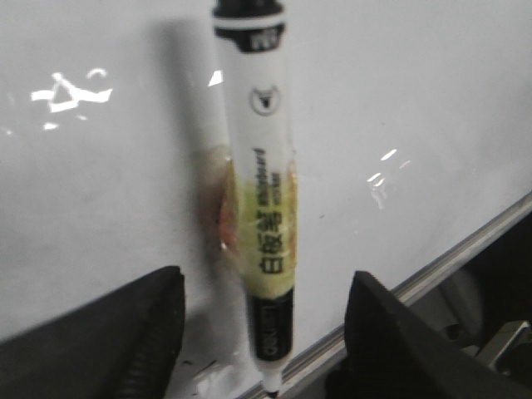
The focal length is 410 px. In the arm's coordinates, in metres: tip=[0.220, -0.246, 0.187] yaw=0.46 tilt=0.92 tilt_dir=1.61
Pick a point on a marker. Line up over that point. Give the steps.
Marker: at (264, 225)
Where the gripper would land: (265, 299)
Offset right in the image ≈ -0.013 m
Offset up in the image ≈ 0.013 m
Image right, in the arm's axes = (cos(yaw), sin(yaw)) = (cos(0.46), sin(0.46)) = (0.896, 0.444)
Image up, in the arm's axes = (-sin(yaw), cos(yaw)) = (-0.444, 0.896)
Move = offset right · image right + offset up · image up = -0.013 · (0.896, 0.444) + 0.013 · (-0.444, 0.896) = (-0.017, 0.006) m
New position = tip + move = (0.220, -0.246) + (-0.017, 0.006) = (0.203, -0.240) m
Distance to move = √((-0.017)² + 0.006²) = 0.018 m
Already lined up (within 0.02 m)? 0.018 < 0.02, so yes
